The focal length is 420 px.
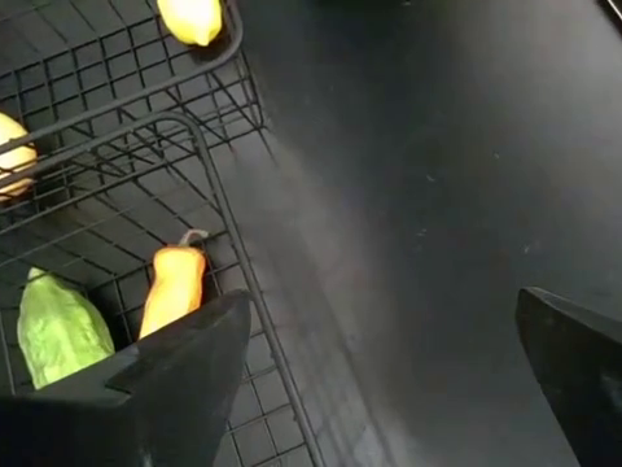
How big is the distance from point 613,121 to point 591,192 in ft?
0.213

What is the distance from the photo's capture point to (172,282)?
0.987 ft

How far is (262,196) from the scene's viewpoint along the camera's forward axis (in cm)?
35.3

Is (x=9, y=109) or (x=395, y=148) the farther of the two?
(x=9, y=109)

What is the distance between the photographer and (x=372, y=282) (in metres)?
0.318

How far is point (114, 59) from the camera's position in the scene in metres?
0.419

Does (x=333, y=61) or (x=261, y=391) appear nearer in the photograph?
(x=261, y=391)

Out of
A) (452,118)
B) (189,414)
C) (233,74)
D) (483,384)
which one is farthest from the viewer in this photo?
(233,74)

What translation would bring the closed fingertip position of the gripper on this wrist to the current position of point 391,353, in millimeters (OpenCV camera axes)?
(39, 68, 195)

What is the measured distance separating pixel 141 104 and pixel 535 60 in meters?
0.348

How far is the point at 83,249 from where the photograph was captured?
37.1 cm

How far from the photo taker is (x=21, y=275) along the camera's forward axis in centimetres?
37.5

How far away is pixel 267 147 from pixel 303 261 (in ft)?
0.346

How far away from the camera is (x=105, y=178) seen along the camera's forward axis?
1.263ft

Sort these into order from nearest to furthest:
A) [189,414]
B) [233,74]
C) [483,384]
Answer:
[189,414] → [483,384] → [233,74]

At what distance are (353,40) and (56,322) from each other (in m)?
0.323

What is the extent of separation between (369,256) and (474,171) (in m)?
0.108

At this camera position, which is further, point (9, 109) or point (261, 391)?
point (9, 109)

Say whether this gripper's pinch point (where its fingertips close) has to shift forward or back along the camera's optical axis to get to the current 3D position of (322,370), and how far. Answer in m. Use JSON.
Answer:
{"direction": "forward", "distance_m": 0.201}

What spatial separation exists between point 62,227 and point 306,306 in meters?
0.224

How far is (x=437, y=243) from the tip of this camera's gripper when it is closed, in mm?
223

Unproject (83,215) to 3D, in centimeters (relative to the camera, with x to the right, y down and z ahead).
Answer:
(-19.3, -1.5, 37.8)

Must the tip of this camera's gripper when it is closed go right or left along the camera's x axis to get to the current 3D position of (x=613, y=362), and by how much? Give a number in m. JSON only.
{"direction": "right", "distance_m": 0.032}

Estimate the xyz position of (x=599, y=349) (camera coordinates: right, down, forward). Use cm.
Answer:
(5.2, 2.1, 7.1)

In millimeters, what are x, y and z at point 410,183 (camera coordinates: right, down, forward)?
(80, -40, 333)

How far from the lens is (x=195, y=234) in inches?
13.79

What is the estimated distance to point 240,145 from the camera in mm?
370
